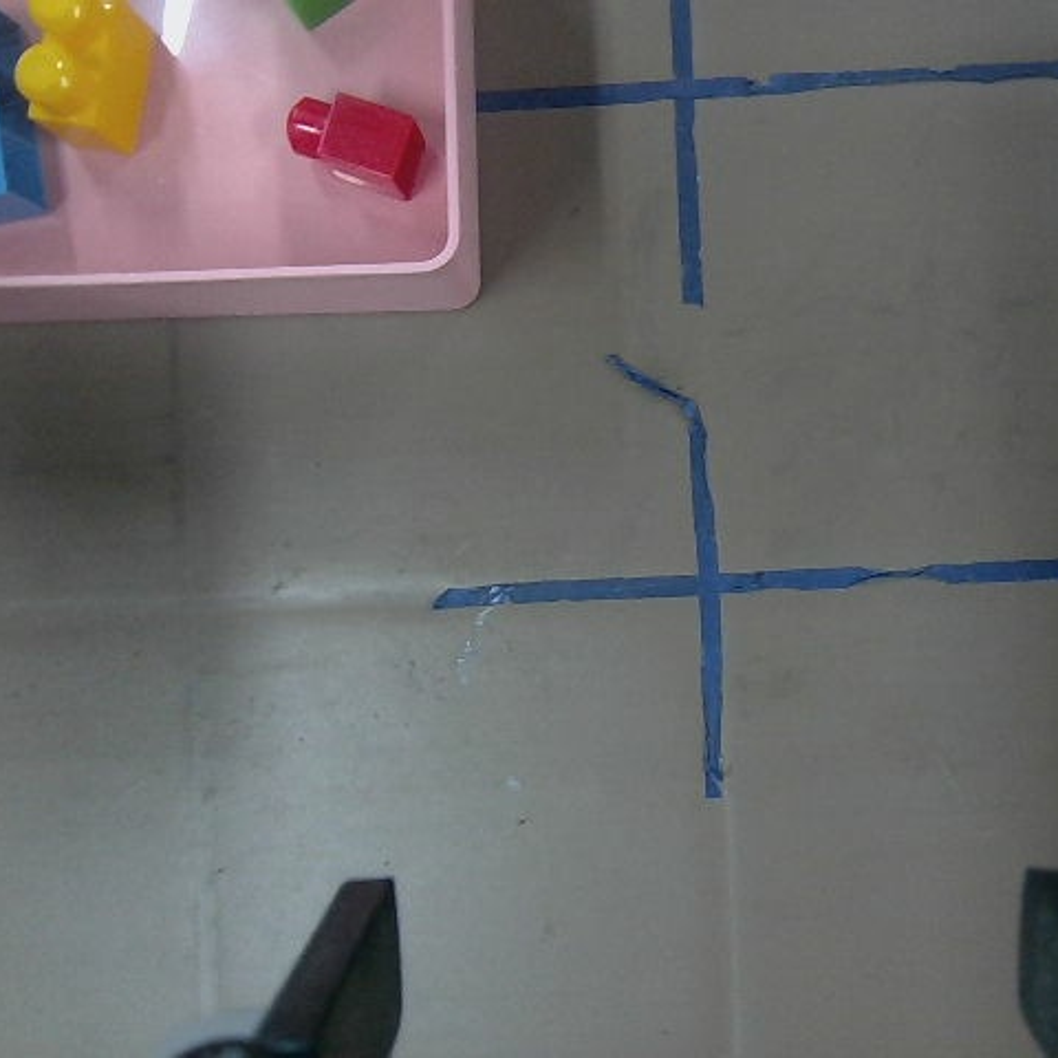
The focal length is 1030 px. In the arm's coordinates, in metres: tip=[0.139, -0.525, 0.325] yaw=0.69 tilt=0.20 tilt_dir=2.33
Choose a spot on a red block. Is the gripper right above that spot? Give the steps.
Red block: at (366, 142)
Going straight down, the gripper lands at: (669, 708)
Error right in the image ≈ -0.129 m
Error up in the image ≈ 0.260 m
Image right, in the arm's axes = (cos(yaw), sin(yaw)) = (cos(0.69), sin(0.69)) = (0.771, 0.637)
Image up, in the arm's axes = (-sin(yaw), cos(yaw)) = (-0.637, 0.771)
Move = error right × image right + error up × image up = -0.129 × (0.771, 0.637) + 0.260 × (-0.637, 0.771) = (-0.265, 0.118) m
New position = tip + move = (0.139, -0.525) + (-0.265, 0.118) = (-0.126, -0.407) m
Distance to move = √((-0.265)² + 0.118²) = 0.290 m
Lined up (within 0.02 m)? 0.290 ≥ 0.02, so no
